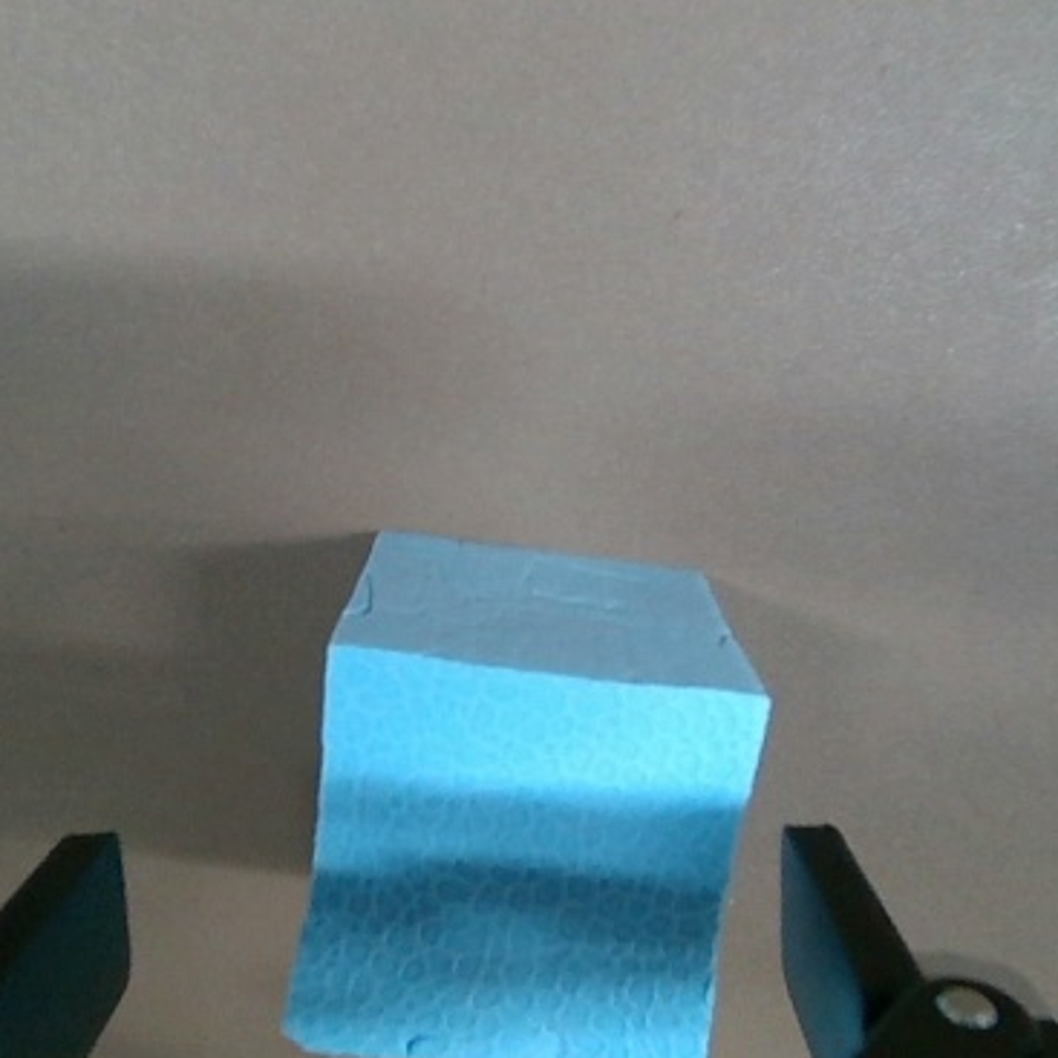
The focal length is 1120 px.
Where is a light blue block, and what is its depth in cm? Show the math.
Position in the image: (543, 722)
Edges: (324, 788), (733, 839)
Size in pixels = √((733 − 324)² + (839 − 788)²) = 412 px
Physical size ≈ 5.3 cm
Distance from the camera = focal length × physical size ÷ size in pixels = 1120 × 5.3 ÷ 412 = 14.4 cm
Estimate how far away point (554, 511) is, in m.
0.200
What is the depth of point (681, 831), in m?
0.144
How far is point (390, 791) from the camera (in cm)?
14.3
